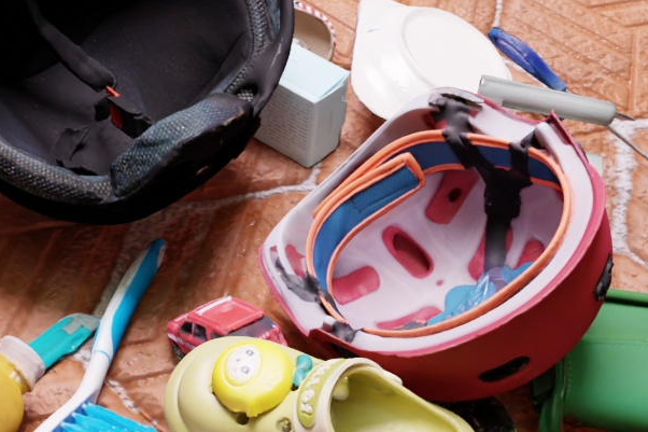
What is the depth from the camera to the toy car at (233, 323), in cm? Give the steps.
Edges: (167, 338), (277, 324)
True size across the view ≈ 7.6 cm
Apparent size = √((277 - 167)² + (338 - 324)²) = 111 px
Focal length ≈ 990 px
Distance = focal length × true size / apparent size = 990 × 7.6 / 111 = 67.8 cm
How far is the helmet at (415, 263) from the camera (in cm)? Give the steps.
Edges: (260, 250), (613, 250)
True size across the view ≈ 23.5 cm
Apparent size = 613 - 260 = 353 px
Distance = focal length × true size / apparent size = 990 × 23.5 / 353 = 65.9 cm
